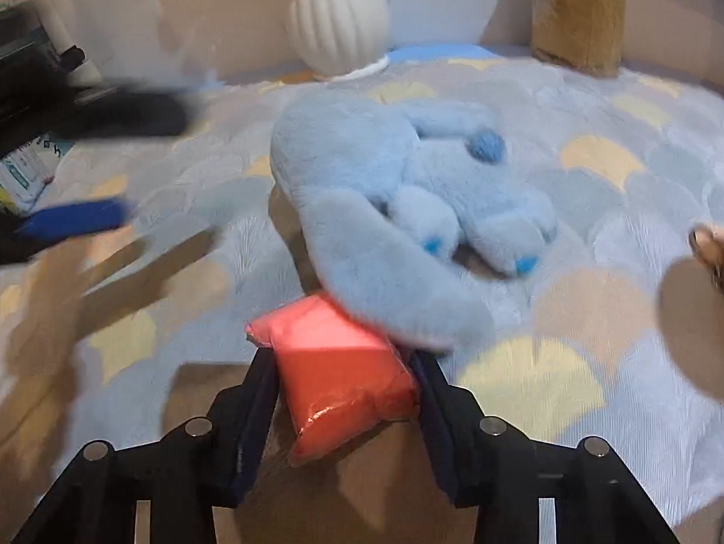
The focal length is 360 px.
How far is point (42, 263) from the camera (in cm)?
23.5
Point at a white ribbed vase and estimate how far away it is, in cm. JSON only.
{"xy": [340, 21], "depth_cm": 23.4}
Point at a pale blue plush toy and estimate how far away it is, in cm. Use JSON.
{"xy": [395, 202], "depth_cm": 12.3}
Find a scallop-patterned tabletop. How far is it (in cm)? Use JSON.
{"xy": [599, 226], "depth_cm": 13.6}
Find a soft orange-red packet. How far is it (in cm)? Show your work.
Location: (337, 372)
Edge pixels: (283, 390), (391, 343)
Size in pixels = √((391 − 283)² + (390 − 343)²) = 118 px
True size ≈ 3.6 cm
Distance = focal length × true size / size in pixels = 360 × 3.6 / 118 = 11.0 cm
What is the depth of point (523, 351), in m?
0.116
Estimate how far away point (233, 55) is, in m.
0.364
